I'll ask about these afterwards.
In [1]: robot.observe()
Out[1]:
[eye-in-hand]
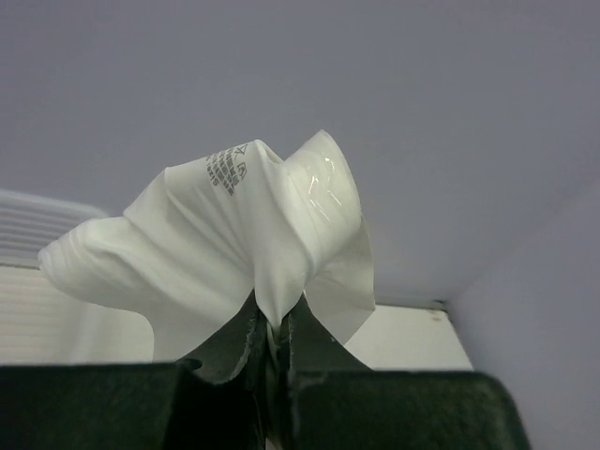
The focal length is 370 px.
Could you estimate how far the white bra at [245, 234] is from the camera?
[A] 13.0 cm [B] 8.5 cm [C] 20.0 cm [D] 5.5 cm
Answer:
[A]
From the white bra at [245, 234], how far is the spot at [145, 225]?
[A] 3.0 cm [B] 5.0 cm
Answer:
[B]
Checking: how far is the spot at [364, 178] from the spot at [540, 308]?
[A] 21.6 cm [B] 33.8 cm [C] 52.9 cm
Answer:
[C]
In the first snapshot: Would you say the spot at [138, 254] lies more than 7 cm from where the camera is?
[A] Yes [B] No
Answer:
[A]
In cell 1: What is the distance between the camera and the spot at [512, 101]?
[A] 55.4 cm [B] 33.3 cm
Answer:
[A]
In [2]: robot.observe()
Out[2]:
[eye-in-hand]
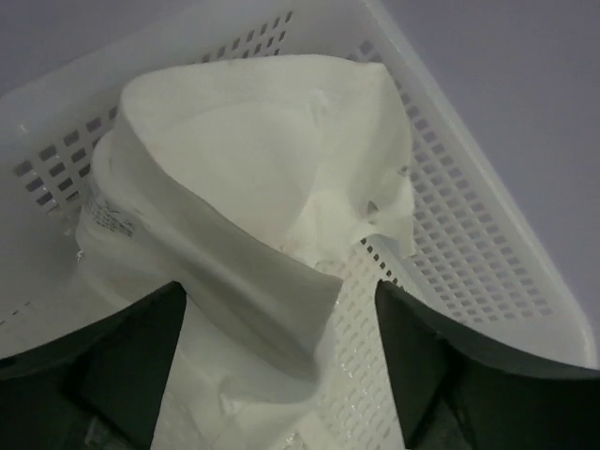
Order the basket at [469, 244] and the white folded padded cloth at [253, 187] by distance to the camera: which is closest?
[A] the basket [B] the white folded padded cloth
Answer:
[B]
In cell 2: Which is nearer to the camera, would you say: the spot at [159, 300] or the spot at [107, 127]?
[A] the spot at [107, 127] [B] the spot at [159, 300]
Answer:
[B]
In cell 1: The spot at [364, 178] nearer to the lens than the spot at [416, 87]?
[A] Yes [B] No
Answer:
[B]
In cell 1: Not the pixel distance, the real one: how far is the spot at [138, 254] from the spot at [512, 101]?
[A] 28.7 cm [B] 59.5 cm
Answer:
[B]
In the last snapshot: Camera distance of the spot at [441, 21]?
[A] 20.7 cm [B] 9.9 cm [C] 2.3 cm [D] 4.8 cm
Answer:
[A]
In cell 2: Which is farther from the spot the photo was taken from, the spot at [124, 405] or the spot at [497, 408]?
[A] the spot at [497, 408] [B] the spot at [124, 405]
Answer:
[B]
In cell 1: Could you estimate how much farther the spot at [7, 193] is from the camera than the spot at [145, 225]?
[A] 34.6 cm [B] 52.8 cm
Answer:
[A]
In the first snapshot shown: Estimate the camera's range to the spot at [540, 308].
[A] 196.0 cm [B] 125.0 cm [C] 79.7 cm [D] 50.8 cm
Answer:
[C]
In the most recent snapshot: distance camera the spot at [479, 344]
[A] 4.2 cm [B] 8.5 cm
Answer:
[B]
